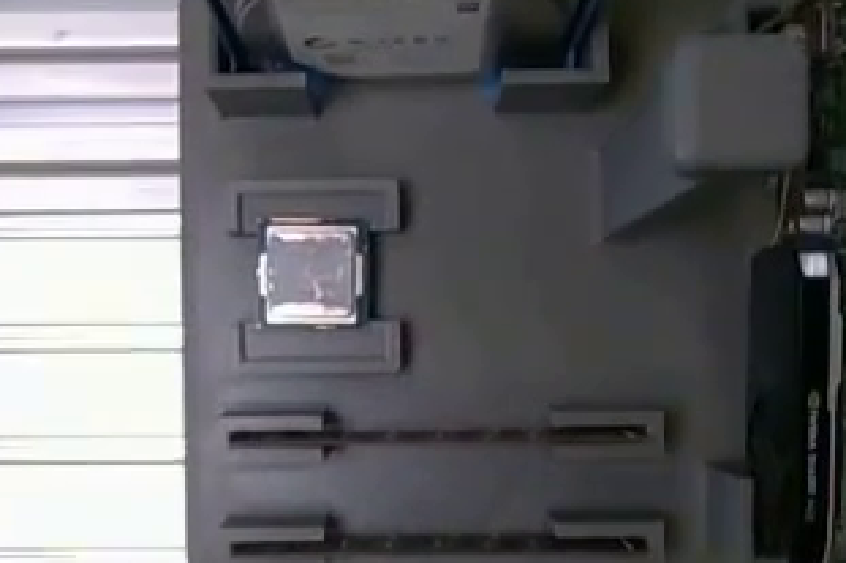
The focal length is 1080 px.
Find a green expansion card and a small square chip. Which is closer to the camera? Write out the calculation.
Green expansion card: at (795, 395), depth ≈ 29.8 cm
Small square chip: at (308, 273), depth ≈ 35.6 cm
Comparison: 29.8 < 35.6
Answer: green expansion card
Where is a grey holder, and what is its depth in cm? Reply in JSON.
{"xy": [463, 257], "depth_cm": 36.7}
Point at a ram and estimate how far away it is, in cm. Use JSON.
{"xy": [442, 439], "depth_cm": 36.6}
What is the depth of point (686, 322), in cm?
36.7
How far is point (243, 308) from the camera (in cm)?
36.4
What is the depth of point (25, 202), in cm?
37.4
